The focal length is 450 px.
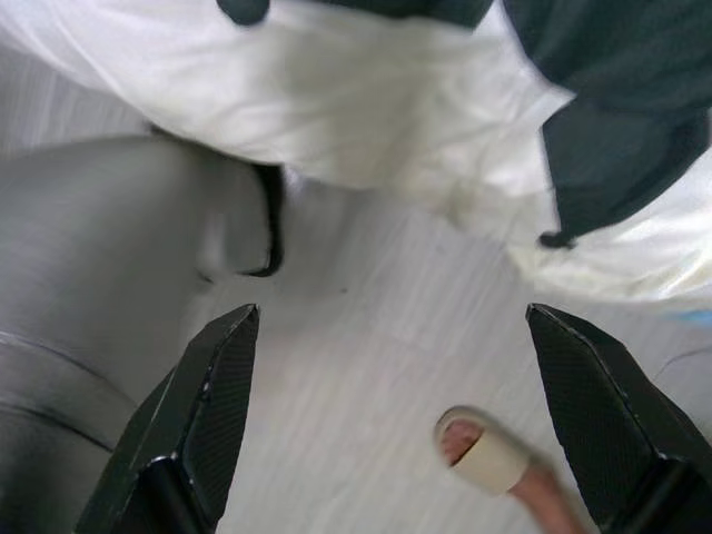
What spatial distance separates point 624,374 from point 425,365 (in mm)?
606

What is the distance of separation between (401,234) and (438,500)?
43.8 cm

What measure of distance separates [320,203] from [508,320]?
320 mm

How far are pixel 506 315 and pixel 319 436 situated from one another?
0.339m

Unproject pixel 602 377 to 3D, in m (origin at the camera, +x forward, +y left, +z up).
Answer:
(0.080, -0.044, -0.020)

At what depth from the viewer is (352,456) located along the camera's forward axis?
2.335 ft

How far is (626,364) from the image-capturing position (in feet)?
0.265

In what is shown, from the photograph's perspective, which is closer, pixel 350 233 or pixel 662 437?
pixel 662 437

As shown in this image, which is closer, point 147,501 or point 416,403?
point 147,501

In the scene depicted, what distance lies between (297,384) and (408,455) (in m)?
0.209

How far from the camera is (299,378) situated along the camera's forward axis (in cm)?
67.3

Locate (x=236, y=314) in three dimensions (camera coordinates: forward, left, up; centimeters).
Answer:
(10.5, 2.8, -1.2)

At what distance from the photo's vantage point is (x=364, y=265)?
639 mm

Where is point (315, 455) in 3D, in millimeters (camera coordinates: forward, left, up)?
(708, 64, -302)

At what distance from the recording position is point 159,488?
0.220ft

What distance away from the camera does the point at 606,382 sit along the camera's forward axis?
0.258 ft

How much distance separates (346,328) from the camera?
2.144 feet

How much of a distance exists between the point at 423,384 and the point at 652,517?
626 millimetres

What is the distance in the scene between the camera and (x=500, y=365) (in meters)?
0.672

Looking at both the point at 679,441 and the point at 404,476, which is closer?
the point at 679,441

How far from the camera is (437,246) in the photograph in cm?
61.1
